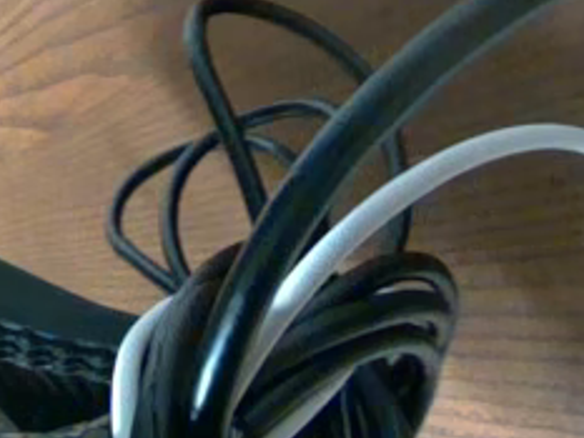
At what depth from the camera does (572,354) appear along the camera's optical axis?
167mm

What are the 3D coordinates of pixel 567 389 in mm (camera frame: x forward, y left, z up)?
(169, -52, -33)

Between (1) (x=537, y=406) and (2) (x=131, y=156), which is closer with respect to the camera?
(1) (x=537, y=406)

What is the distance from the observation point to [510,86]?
0.566ft

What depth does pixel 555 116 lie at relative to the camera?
0.166 m

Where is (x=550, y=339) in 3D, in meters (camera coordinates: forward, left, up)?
(0.171, -0.049, -0.024)

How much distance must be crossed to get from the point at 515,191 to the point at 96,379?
9.2cm

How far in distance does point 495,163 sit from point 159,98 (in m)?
0.138

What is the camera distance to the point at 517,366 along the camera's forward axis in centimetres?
17.7

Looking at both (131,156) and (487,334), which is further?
(131,156)

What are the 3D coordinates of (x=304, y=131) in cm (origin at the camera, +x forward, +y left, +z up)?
(22.1, -0.2, 2.3)

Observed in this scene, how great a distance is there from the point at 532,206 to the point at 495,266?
0.051ft

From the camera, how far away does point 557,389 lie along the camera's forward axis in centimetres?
17.0

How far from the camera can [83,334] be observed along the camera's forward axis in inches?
5.04

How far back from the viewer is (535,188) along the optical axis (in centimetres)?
17.0

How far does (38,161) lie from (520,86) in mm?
258

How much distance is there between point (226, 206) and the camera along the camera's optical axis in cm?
25.3

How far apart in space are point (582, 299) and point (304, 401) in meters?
0.082

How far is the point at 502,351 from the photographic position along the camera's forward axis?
0.179 m

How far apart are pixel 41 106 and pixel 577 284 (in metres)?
0.267
